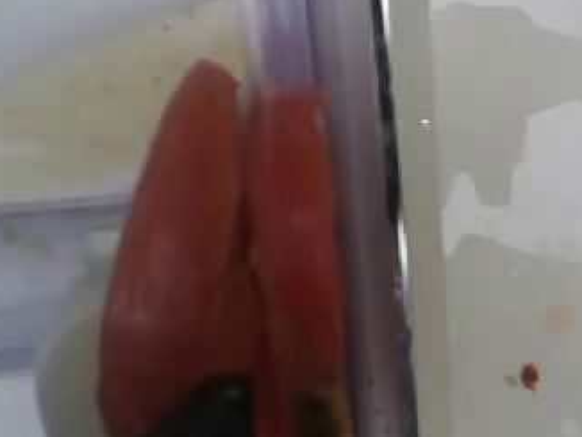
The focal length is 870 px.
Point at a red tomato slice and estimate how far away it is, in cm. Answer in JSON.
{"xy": [181, 313], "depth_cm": 11.6}
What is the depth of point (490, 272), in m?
0.17
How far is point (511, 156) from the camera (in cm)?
16.6
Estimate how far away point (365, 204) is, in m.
0.17
